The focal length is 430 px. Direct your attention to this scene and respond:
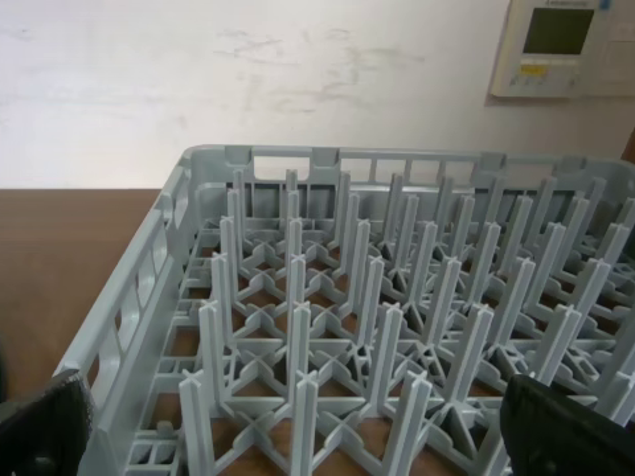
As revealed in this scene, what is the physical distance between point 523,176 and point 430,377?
321 millimetres

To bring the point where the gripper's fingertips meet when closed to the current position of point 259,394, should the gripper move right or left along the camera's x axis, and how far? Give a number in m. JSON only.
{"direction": "left", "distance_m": 0.033}

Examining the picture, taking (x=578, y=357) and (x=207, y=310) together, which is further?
(x=578, y=357)

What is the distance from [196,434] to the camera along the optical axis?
200 millimetres

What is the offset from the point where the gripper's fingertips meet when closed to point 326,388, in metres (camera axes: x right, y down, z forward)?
(0.011, 0.068, 0.200)

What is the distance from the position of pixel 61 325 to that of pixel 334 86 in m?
0.436

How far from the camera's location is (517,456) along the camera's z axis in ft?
0.298

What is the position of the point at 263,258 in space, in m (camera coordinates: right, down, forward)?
(-0.055, 0.021, 0.434)

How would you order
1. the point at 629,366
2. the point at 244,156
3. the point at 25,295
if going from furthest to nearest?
the point at 244,156 > the point at 25,295 > the point at 629,366

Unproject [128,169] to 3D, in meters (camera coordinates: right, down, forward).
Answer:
(-0.267, -0.097, 0.592)

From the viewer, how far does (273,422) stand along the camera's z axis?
265 millimetres

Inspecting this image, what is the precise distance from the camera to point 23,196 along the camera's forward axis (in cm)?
55.7

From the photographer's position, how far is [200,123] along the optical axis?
577 mm

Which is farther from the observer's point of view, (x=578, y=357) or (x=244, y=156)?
(x=244, y=156)

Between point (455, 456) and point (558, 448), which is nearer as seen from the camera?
point (558, 448)

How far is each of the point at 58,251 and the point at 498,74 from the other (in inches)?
23.97

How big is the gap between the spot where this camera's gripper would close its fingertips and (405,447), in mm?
151

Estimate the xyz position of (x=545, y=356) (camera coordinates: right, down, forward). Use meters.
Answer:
(0.160, 0.083, 0.308)

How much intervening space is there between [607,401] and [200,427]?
0.848 ft

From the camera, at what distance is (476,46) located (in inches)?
23.22

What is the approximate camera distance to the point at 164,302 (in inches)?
12.41

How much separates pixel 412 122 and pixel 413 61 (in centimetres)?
8.3

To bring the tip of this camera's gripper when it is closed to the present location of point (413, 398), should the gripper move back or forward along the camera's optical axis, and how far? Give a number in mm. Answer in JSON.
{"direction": "forward", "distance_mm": 105}

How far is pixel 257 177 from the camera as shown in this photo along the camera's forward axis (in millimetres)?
511

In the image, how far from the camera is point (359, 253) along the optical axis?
368 mm

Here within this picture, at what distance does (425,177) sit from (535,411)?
1.476 ft

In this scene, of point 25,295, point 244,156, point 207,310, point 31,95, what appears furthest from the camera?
point 31,95
